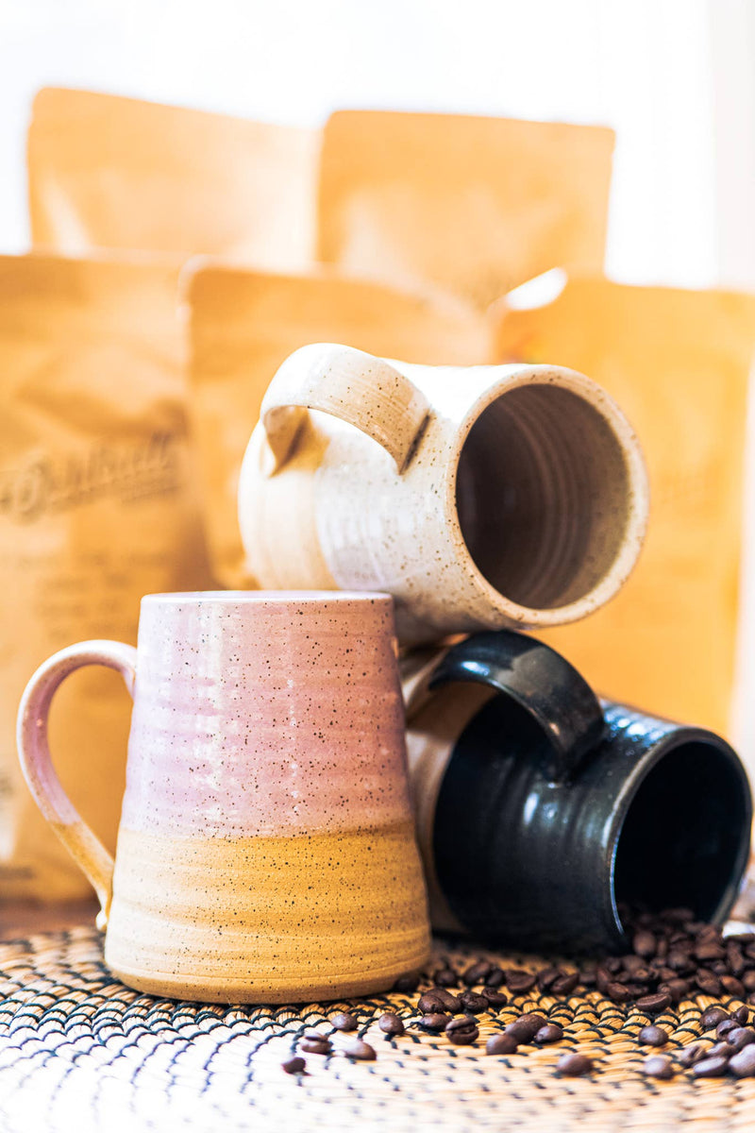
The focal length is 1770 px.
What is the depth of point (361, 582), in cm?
51.2
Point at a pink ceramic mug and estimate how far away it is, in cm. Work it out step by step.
Location: (253, 799)
Opposite edges: (222, 591), (283, 999)
Apparent span = √((283 - 222)² + (999 - 591)²) = 413 px
Physical span ≈ 10.9 cm
Depth = focal length × physical span / apparent span = 1770 × 10.9 / 413 = 46.7 cm
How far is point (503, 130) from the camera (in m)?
0.66
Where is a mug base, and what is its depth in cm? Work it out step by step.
Location: (265, 985)
Opposite edges: (123, 982), (427, 959)
Apparent span = √((427 - 123)² + (982 - 959)²) = 305 px
Physical span ≈ 8.1 cm
Depth = focal length × physical span / apparent span = 1770 × 8.1 / 305 = 47.0 cm
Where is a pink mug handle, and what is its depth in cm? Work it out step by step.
Location: (43, 759)
Opposite edges: (63, 651), (97, 927)
Apparent span = √((97 - 63)² + (927 - 651)²) = 278 px
Physical span ≈ 7.9 cm
Depth = focal length × physical span / apparent span = 1770 × 7.9 / 278 = 50.3 cm
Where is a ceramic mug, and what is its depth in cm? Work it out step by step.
Location: (443, 491)
Opposite edges: (245, 464), (646, 515)
Apparent span = √((646 - 245)² + (515 - 464)²) = 404 px
Physical span ≈ 11.5 cm
Depth = focal length × physical span / apparent span = 1770 × 11.5 / 404 = 50.4 cm
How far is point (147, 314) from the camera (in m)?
0.62
